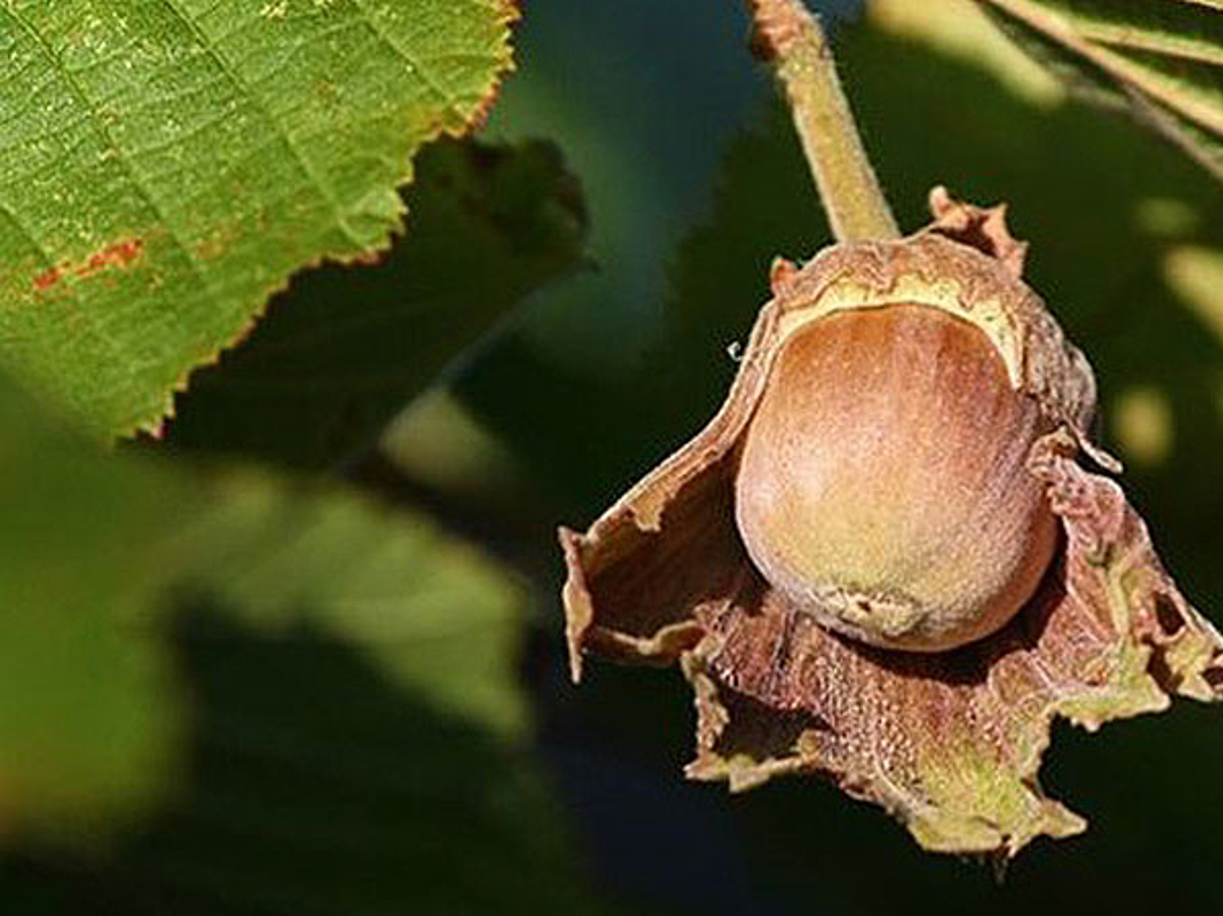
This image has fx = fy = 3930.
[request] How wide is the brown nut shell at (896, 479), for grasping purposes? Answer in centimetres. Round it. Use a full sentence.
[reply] Side to side, the width of the brown nut shell at (896, 479) is about 2 centimetres.
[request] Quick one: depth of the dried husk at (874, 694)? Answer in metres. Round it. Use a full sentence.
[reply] The estimated depth of the dried husk at (874, 694) from the camera is 0.20 metres.
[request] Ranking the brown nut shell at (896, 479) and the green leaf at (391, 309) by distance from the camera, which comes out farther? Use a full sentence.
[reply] Seen from the camera, of the brown nut shell at (896, 479) and the green leaf at (391, 309) the further one is the green leaf.
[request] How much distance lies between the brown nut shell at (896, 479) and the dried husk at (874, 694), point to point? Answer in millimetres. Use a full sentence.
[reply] The brown nut shell at (896, 479) and the dried husk at (874, 694) are 15 millimetres apart.
